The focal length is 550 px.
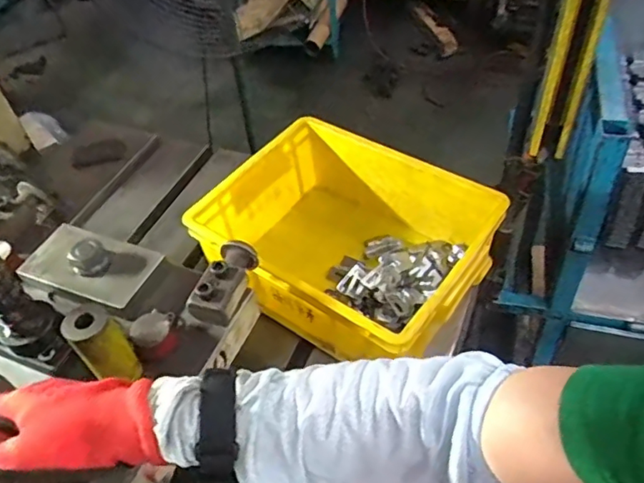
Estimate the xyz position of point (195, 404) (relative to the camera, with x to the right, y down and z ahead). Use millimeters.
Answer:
(-80, 104, 355)

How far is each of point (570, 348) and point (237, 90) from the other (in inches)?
65.97

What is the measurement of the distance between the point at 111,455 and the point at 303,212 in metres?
0.573

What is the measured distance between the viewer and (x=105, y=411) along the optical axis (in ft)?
1.170

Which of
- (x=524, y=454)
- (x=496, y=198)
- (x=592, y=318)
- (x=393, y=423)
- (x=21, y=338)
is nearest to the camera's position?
(x=524, y=454)

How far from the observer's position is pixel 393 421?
1.146 ft

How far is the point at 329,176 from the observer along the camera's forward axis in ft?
2.956

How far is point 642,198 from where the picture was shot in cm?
105.1

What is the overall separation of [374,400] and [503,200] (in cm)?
41.4

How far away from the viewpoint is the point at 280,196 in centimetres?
86.4

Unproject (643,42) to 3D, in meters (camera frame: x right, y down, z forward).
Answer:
(0.799, -0.494, 1.344)

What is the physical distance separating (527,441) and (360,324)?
0.964ft

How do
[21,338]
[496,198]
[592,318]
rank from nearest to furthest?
[21,338], [496,198], [592,318]

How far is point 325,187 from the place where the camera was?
2.965 feet

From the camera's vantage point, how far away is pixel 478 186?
2.329 feet

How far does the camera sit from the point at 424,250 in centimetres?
76.3

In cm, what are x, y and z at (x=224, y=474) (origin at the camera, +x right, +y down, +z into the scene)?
(-6.5, 15.6, 37.3)

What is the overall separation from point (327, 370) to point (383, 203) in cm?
50.1

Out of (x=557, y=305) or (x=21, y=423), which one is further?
(x=557, y=305)

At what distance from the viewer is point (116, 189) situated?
0.973 m

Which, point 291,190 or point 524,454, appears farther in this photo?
point 291,190

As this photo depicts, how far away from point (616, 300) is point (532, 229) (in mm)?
227
